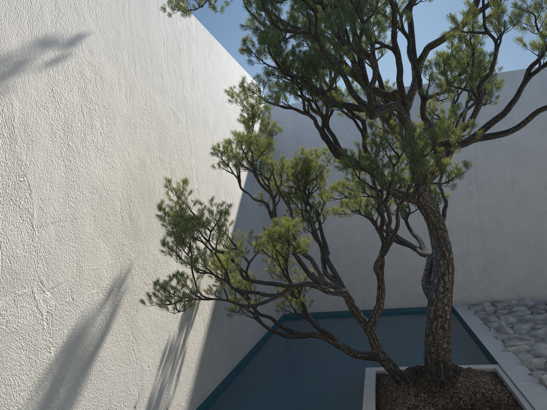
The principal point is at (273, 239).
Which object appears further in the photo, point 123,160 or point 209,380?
point 209,380

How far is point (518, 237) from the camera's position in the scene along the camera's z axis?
5667 mm

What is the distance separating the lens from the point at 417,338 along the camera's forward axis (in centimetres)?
472

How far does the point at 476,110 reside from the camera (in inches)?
87.6

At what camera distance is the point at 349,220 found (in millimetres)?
6085

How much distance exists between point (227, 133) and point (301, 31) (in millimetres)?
2466

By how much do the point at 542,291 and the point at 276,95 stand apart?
4.76 m

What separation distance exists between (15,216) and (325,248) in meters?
2.18

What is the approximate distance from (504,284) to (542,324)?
120 centimetres

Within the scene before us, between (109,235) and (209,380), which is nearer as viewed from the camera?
(109,235)

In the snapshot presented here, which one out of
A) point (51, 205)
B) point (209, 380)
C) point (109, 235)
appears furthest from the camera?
point (209, 380)

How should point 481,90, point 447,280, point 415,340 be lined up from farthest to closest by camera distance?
point 415,340 → point 447,280 → point 481,90

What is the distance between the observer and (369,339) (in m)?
3.17

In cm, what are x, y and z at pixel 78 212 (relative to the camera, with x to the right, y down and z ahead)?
(-90, -12, 217)

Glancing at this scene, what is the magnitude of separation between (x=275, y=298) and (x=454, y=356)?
2.08 meters

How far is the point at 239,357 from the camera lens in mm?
4304

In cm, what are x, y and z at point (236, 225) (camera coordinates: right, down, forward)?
(-36, -14, 459)

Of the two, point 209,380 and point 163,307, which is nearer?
point 163,307

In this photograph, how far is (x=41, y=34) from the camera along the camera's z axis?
2.03m

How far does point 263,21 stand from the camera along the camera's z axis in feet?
8.05

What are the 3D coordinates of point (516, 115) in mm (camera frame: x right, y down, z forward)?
(2875, -1472, 5596)

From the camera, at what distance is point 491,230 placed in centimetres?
573

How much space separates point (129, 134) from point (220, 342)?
1896 mm
